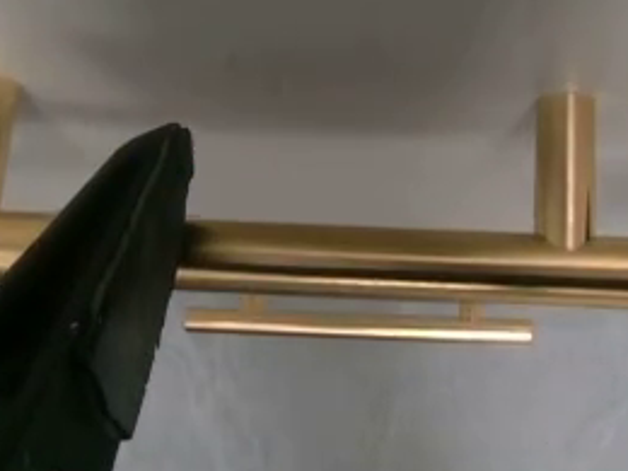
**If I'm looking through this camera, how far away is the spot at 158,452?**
It's about 59.0 cm away.

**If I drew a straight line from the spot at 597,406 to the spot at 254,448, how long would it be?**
The distance is about 23.9 cm.

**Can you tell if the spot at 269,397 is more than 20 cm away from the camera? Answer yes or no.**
yes

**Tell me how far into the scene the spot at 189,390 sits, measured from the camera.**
I'd say 58.8 cm.

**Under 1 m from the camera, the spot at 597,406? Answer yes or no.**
yes

